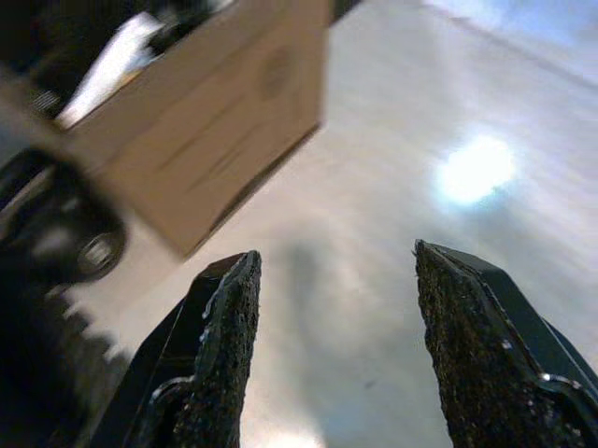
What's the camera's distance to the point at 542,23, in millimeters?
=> 913 mm
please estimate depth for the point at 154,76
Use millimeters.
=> 357 mm
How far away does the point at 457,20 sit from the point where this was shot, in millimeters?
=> 925 mm
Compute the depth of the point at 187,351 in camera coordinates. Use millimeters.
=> 65 mm
